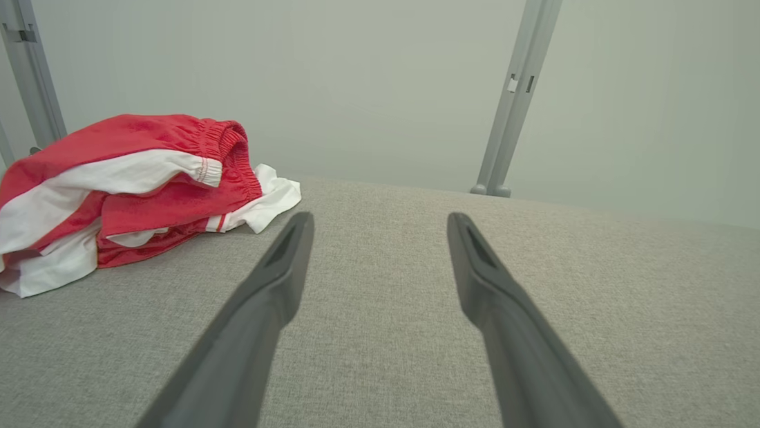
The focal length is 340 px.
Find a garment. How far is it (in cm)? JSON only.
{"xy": [146, 173], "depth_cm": 24.6}
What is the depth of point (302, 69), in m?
0.659
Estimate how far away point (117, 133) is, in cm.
28.4
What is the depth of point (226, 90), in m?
0.673
